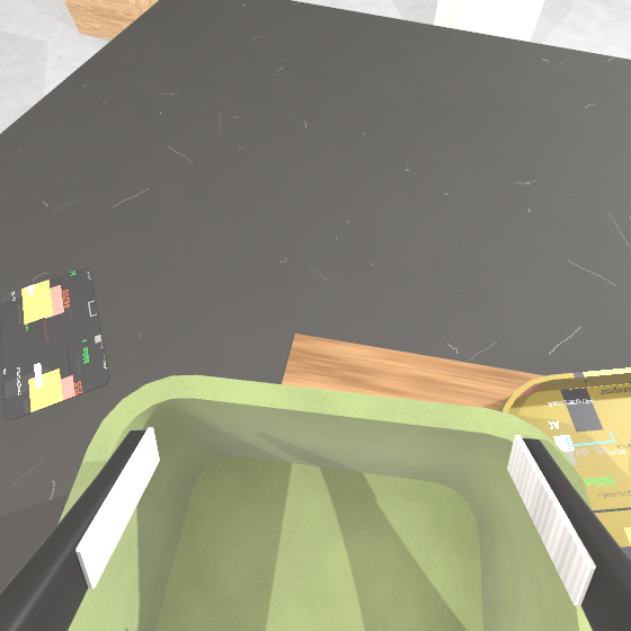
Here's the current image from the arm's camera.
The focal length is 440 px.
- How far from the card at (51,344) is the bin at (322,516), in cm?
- 18.0 centimeters
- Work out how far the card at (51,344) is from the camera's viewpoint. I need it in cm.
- 25.1 centimeters
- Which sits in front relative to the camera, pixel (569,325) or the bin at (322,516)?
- the bin at (322,516)
